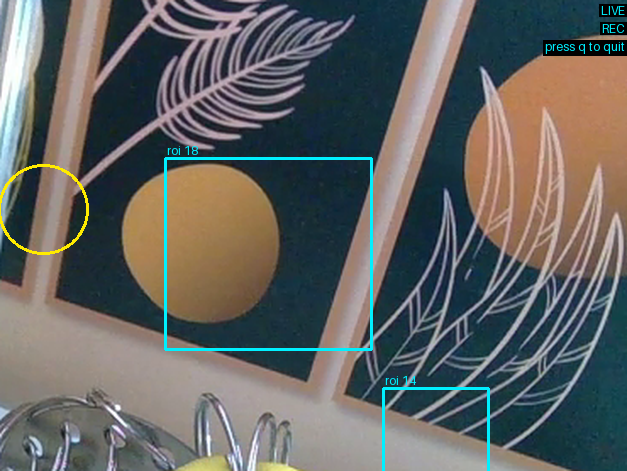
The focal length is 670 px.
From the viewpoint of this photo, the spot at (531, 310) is 0.703 m away.
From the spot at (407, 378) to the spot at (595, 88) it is 0.337 m.
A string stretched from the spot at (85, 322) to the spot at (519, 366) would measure 0.478 m.
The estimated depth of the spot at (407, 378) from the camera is 0.731 m.
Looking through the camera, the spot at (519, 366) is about 0.716 m away.
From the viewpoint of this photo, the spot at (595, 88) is 0.655 m away.
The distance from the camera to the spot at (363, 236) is 0.704 m.
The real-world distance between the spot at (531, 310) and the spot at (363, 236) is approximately 0.183 m.
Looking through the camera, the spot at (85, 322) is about 0.755 m away.
